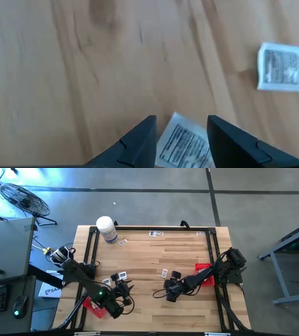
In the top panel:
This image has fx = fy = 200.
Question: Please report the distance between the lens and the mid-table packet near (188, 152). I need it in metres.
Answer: Estimated at 0.119 m.

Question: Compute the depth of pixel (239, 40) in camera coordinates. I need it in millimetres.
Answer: Somewhere near 134 mm.

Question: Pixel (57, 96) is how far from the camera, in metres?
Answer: Estimated at 0.123 m.

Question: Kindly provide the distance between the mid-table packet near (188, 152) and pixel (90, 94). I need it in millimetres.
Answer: roughly 70 mm

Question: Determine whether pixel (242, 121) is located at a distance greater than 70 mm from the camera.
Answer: yep

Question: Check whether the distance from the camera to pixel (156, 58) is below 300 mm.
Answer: yep

